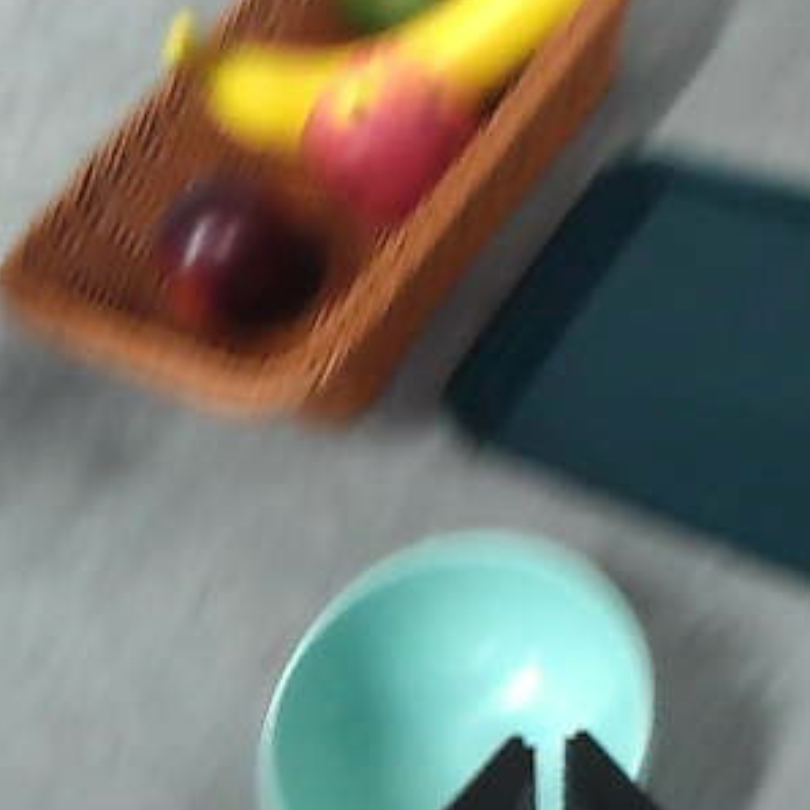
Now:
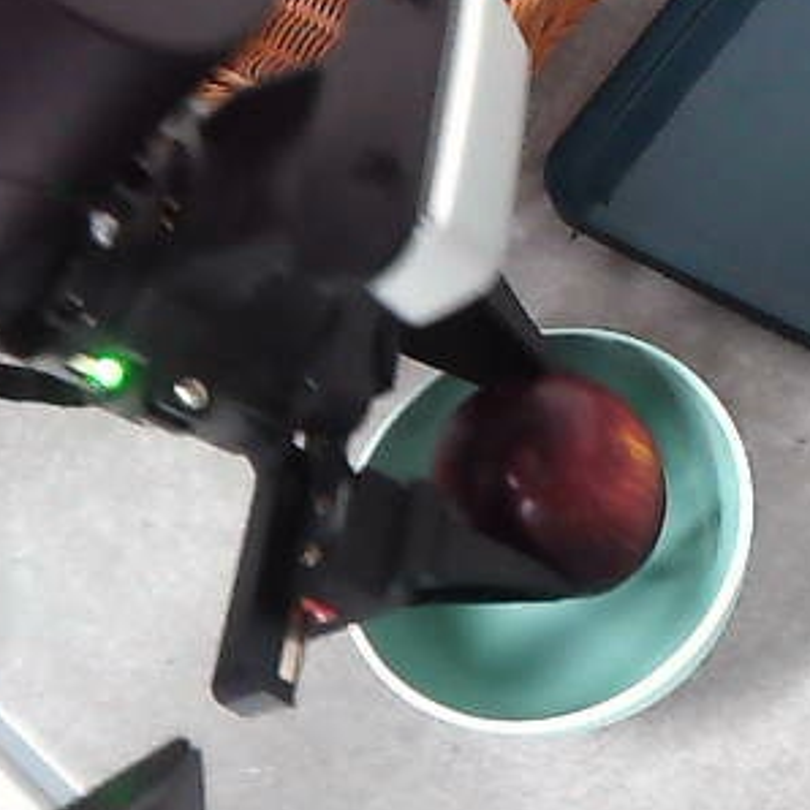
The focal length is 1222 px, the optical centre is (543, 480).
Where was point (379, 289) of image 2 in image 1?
moved
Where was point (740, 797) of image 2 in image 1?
out of view
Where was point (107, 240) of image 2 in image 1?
moved
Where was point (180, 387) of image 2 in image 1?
moved
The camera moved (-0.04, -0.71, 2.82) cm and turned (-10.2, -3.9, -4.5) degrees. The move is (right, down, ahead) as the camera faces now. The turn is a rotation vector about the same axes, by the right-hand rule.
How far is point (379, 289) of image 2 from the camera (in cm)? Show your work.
In image 1: it moved, so can't triangulate
Estimated depth ≈ 20.2 cm
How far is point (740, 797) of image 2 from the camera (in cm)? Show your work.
In image 1: out of view, so can't triangulate
Estimated depth ≈ 34.3 cm
